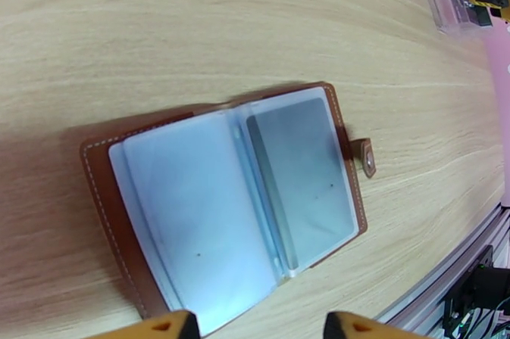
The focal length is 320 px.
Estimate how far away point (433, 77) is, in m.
0.299
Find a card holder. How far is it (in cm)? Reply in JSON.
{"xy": [220, 199], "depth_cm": 14.6}
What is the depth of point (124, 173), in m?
0.122
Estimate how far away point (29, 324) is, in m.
0.103
